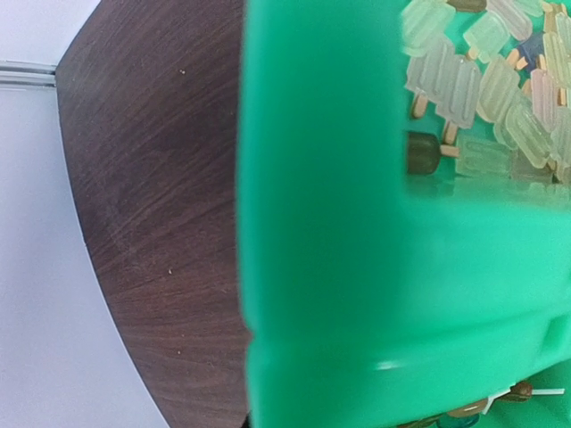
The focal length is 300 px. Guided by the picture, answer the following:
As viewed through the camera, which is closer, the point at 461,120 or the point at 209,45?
the point at 461,120

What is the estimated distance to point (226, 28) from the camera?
17.8 cm

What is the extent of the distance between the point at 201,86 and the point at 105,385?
36.3cm

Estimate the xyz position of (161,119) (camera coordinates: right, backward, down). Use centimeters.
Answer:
(-10.6, -21.7, -8.3)

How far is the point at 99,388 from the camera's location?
0.933ft

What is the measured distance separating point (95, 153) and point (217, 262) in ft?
0.65

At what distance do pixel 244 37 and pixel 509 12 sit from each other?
15.8cm

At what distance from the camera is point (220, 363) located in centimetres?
23.6

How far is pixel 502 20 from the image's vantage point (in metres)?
0.08

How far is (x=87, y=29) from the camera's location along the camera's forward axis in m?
0.26

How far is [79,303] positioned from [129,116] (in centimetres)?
24.0

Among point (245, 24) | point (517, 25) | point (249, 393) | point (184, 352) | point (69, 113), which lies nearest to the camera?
point (517, 25)

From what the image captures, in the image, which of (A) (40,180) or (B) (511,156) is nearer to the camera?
(B) (511,156)

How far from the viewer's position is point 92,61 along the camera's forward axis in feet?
0.84

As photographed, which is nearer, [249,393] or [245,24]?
[245,24]

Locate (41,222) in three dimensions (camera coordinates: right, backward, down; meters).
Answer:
(-0.318, -0.288, -0.001)

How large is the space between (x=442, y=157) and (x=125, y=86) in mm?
272

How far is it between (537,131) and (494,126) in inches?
0.95

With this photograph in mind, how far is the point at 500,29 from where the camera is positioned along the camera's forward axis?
8.5 cm

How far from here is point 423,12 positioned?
87 millimetres

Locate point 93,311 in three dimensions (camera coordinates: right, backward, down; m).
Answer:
(-0.252, -0.311, 0.112)

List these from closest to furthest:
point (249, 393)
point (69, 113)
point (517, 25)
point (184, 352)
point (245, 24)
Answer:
point (517, 25), point (245, 24), point (249, 393), point (184, 352), point (69, 113)

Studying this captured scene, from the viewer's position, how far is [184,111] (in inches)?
8.08
